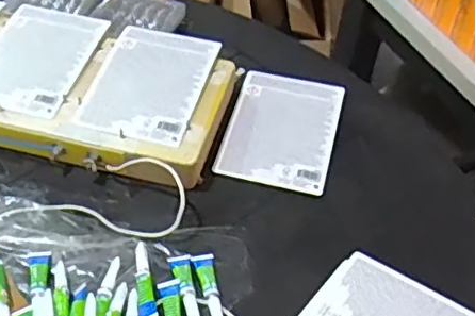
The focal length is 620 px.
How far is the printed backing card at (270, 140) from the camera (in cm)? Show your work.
Endpoints: (229, 119), (334, 142)
Physical size ~ 11.8 cm
Apparent size = sqrt((334 - 229)**2 + (142 - 119)**2) = 107 px
Depth = focal length * physical size / apparent size = 620 * 11.8 / 107 = 68.4 cm
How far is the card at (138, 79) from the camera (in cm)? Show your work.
Endpoints: (168, 32), (124, 137)
Physical size ~ 12.3 cm
Apparent size = sqrt((168 - 124)**2 + (137 - 32)**2) = 114 px
Depth = focal length * physical size / apparent size = 620 * 12.3 / 114 = 66.9 cm
